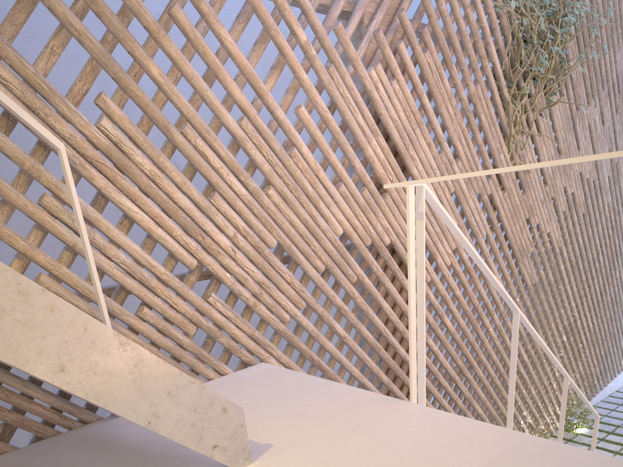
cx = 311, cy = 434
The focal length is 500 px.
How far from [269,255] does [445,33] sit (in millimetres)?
1376

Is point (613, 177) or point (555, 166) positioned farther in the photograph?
point (613, 177)

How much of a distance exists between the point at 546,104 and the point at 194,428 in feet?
9.71

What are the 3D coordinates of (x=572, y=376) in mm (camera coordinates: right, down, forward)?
(2118, -476, 4066)

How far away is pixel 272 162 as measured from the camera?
1537 millimetres

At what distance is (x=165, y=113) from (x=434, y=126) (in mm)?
1596

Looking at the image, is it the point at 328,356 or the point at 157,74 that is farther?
the point at 328,356

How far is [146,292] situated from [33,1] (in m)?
0.63

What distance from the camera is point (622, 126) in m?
3.62

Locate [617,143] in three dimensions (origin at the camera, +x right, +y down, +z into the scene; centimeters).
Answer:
(223, -213, 365)

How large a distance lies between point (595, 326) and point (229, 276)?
12.6ft

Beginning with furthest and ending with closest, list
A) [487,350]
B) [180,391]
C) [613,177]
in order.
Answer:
[613,177]
[487,350]
[180,391]

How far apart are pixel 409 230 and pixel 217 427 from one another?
59 centimetres

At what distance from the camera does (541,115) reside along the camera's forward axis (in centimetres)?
270

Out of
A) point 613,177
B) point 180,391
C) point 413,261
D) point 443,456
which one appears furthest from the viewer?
point 613,177

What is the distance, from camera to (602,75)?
320 centimetres

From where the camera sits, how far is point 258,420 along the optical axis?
1.20 m

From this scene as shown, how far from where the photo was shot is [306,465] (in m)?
0.97

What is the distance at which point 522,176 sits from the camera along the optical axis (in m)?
2.71

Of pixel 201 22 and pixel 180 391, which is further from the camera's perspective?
pixel 201 22

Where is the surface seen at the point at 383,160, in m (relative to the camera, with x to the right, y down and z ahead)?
(0.27, -1.03, 1.89)

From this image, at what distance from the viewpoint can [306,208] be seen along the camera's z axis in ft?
5.51

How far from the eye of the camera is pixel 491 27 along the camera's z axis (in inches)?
88.0
